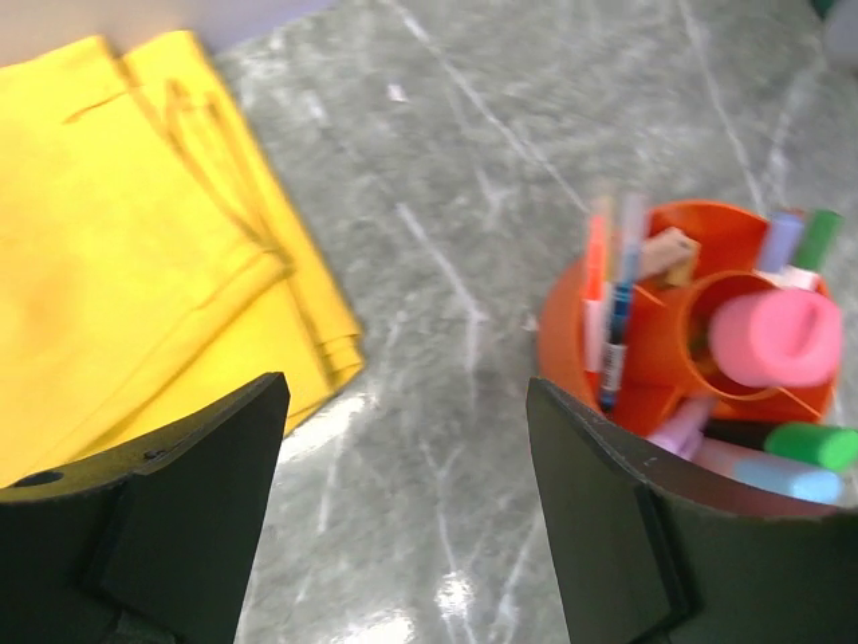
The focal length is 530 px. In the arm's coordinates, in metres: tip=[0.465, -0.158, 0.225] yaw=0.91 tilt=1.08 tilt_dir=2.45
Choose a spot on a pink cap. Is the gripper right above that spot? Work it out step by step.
Pink cap: at (772, 338)
Going straight down, the gripper lands at: (402, 412)
Gap right in the picture: about 0.152 m
Gap up in the picture: about 0.026 m
Picture right, in the arm's axes = (cos(yaw), sin(yaw)) = (cos(0.91), sin(0.91)) = (0.614, 0.790)
Picture up, in the arm's axes = (-sin(yaw), cos(yaw)) = (-0.790, 0.614)
Move = gap right * picture right + gap up * picture up = 0.152 * (0.614, 0.790) + 0.026 * (-0.790, 0.614) = (0.073, 0.136) m
Goal = tip + move = (0.465, -0.158) + (0.073, 0.136) = (0.538, -0.022) m
Length of the move = sqrt(0.073^2 + 0.136^2) = 0.154 m
Lined up (within 0.02 m)? 0.154 >= 0.02, so no
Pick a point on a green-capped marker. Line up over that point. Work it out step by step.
Green-capped marker: at (823, 446)
Going straight down, the gripper lands at: (402, 412)
Gap right in the picture: about 0.190 m
Gap up in the picture: about -0.018 m
Picture right, in the arm's axes = (cos(yaw), sin(yaw)) = (cos(0.91), sin(0.91)) = (0.614, 0.790)
Picture up, in the arm's axes = (-sin(yaw), cos(yaw)) = (-0.790, 0.614)
Move = gap right * picture right + gap up * picture up = 0.190 * (0.614, 0.790) + (-0.018) * (-0.790, 0.614) = (0.131, 0.139) m
Goal = tip + move = (0.465, -0.158) + (0.131, 0.139) = (0.596, -0.019) m
Length of the move = sqrt(0.131^2 + 0.139^2) = 0.191 m
Lined up before moving (within 0.02 m)? 0.191 >= 0.02, so no
